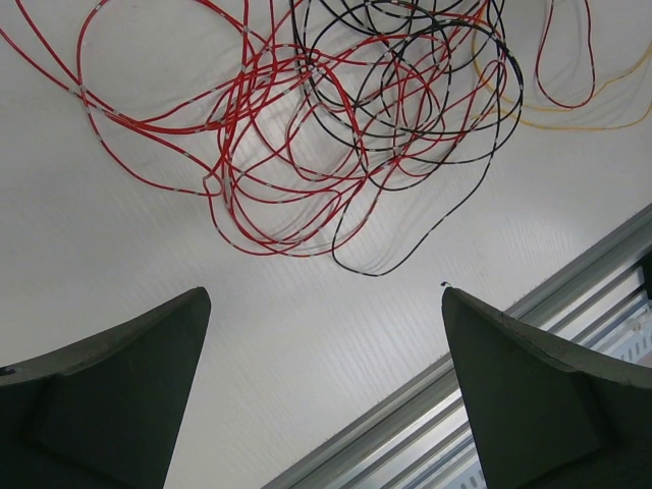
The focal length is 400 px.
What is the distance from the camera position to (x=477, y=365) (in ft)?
0.37

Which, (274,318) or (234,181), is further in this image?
(274,318)

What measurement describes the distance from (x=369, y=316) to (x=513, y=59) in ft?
0.69

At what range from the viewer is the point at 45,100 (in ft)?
0.67

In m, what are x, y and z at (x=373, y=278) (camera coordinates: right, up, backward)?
(0.044, -0.017, -0.292)

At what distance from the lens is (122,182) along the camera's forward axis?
0.23 metres

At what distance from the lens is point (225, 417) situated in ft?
0.93

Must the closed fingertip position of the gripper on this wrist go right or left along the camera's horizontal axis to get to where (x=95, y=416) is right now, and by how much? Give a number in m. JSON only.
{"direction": "left", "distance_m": 0.042}

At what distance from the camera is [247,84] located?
231 mm

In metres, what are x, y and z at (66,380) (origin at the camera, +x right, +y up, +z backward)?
(-0.044, -0.022, -0.072)

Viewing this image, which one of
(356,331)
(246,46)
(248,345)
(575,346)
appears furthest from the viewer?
(356,331)

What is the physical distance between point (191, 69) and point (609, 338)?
0.45 metres

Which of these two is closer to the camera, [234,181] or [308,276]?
[234,181]

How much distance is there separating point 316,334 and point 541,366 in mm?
218

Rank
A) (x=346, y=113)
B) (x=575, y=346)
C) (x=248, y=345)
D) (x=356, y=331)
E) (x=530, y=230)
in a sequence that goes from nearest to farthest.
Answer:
1. (x=575, y=346)
2. (x=346, y=113)
3. (x=248, y=345)
4. (x=356, y=331)
5. (x=530, y=230)

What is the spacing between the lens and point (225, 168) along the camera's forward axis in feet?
0.79

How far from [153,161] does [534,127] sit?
276mm

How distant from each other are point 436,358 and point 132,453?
28.0 centimetres

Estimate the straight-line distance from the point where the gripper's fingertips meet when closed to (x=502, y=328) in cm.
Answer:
7.1

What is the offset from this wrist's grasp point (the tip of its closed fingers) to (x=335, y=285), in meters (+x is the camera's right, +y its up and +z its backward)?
(0.017, -0.004, -0.135)

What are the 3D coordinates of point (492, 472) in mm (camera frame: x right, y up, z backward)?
(48, -57, -103)

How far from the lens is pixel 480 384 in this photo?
0.11 meters

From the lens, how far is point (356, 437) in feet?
1.07

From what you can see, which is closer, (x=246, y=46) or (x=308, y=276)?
(x=246, y=46)

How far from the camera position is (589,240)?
13.93 inches

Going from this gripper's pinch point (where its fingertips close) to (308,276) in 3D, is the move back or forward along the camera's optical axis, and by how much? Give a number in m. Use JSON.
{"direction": "forward", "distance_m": 0.126}

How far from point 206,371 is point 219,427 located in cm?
4.6
